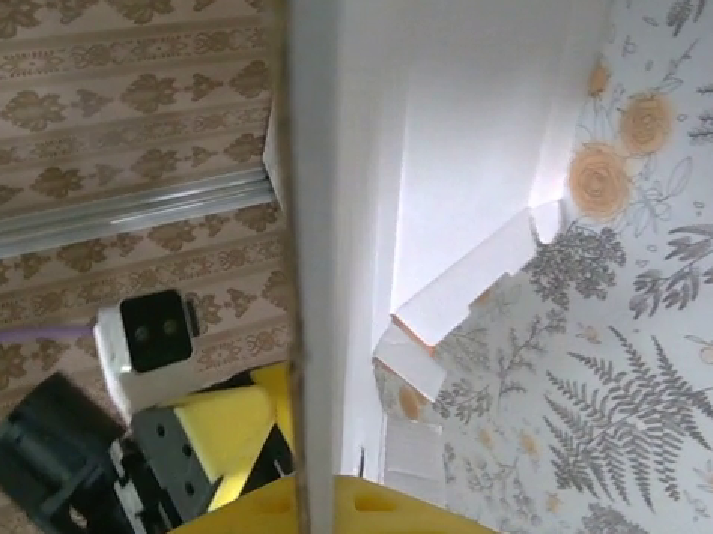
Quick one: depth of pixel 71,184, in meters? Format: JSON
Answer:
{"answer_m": 0.794}
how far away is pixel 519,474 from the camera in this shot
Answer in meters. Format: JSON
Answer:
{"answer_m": 0.466}
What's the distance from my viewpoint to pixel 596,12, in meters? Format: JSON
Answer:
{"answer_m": 0.296}
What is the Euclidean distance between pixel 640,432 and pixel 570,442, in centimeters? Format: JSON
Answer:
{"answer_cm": 6.4}
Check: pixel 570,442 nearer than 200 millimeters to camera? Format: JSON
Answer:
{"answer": false}
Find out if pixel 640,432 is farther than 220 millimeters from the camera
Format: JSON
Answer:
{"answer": true}
